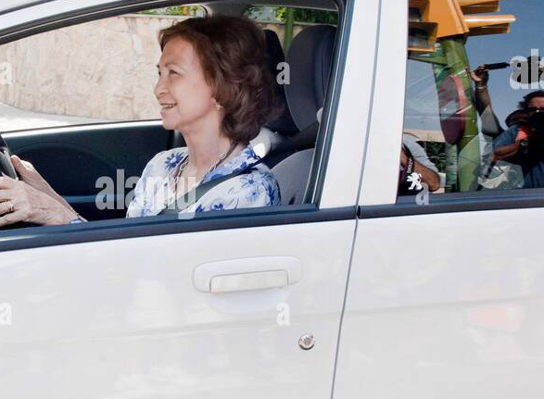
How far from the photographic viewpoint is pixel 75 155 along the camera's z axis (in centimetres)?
362

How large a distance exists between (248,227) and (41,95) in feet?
36.5

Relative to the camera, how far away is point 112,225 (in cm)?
182

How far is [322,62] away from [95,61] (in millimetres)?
10261

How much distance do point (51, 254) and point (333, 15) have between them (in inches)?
34.6

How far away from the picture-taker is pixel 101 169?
3.62m

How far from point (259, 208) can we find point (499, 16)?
70cm

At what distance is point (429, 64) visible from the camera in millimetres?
2082

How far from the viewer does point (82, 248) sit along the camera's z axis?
5.80ft

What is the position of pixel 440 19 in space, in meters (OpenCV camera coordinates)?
(0.35, -0.38, 2.10)

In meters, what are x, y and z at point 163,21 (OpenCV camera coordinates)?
(-0.50, -0.82, 4.36)

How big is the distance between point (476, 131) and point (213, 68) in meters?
0.72

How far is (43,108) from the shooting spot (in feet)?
40.3

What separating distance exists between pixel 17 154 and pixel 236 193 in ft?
5.37

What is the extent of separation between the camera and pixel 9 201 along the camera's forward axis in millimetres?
2078

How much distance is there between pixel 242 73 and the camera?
2537 mm

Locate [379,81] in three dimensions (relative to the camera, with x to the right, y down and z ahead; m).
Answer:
(0.21, -0.24, 1.97)

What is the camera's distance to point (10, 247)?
1.75 meters
